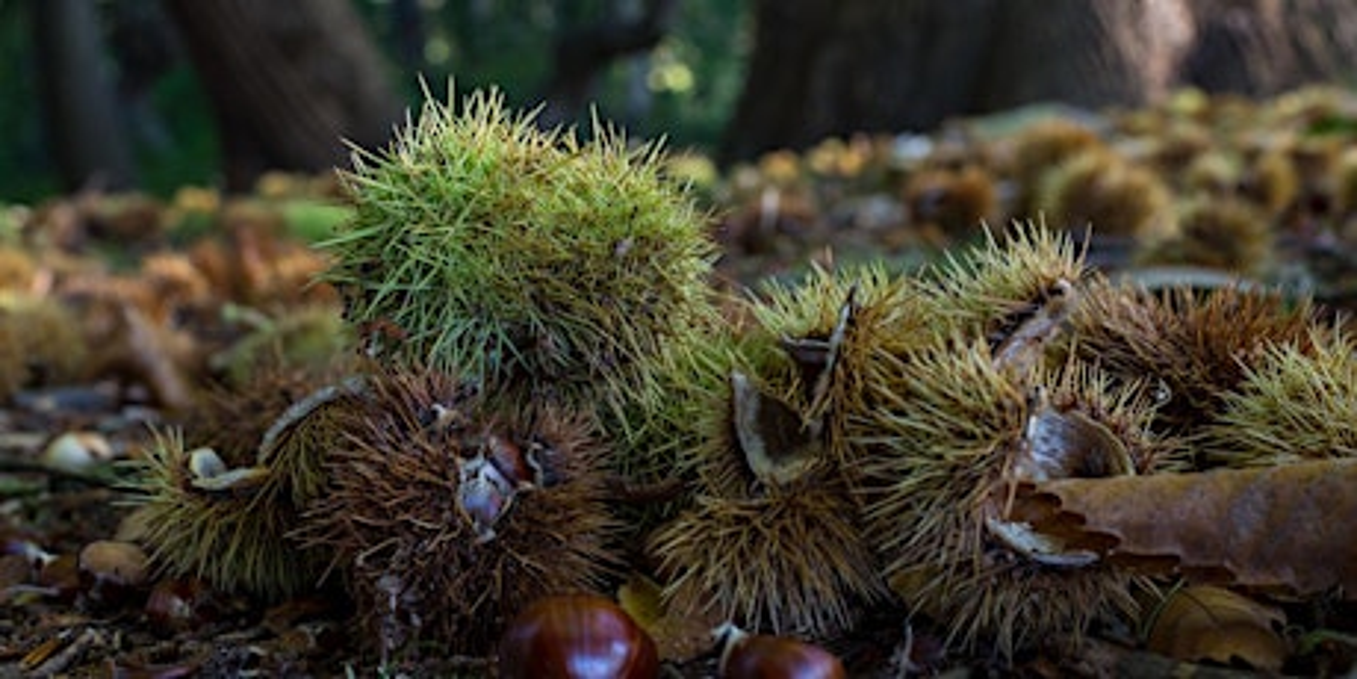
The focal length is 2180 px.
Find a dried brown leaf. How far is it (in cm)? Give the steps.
Location: (1219, 630)
Edges: (1154, 621), (1284, 642)
Size in the image = √((1284 − 1154)² + (642 − 621)²) = 132 px
True size ≈ 2.2 cm
Depth = focal length × true size ÷ size in the image = 2180 × 2.2 ÷ 132 = 36.3 cm
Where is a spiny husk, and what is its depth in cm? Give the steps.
Location: (520, 255)
Edges: (355, 216), (706, 293)
Size in the image = √((706 − 355)² + (293 − 216)²) = 359 px
True size ≈ 6.5 cm
Depth = focal length × true size ÷ size in the image = 2180 × 6.5 ÷ 359 = 39.5 cm
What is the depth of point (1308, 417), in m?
0.369
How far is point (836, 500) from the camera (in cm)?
37.2
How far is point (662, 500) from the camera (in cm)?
39.3
